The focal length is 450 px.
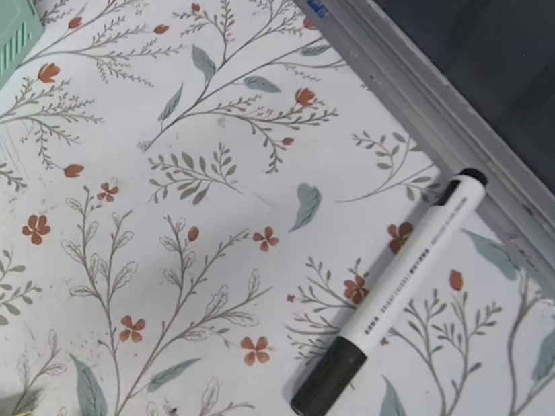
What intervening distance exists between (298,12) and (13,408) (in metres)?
0.282

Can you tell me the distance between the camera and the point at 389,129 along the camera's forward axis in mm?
285

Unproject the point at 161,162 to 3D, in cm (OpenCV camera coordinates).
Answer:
(-7.0, -2.6, 26.2)

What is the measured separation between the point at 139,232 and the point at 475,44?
0.231 metres

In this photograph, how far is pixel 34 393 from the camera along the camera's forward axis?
7.99 inches

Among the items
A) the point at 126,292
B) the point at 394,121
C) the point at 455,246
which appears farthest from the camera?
the point at 394,121

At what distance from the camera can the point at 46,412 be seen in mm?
201

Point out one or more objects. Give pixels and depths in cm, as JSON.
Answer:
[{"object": "black-capped marker", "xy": [392, 300], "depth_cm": 23.1}]

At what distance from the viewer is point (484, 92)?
331 mm

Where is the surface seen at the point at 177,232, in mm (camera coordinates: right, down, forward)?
(-56, 12, 246)

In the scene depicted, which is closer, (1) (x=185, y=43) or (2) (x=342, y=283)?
(2) (x=342, y=283)

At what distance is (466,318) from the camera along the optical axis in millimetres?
247

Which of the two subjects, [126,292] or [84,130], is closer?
[126,292]

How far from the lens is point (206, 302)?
0.764ft

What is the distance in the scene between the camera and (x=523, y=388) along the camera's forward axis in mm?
237

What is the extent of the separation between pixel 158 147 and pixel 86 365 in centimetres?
12.4

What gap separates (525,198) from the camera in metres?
0.311

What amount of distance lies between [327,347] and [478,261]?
0.086m
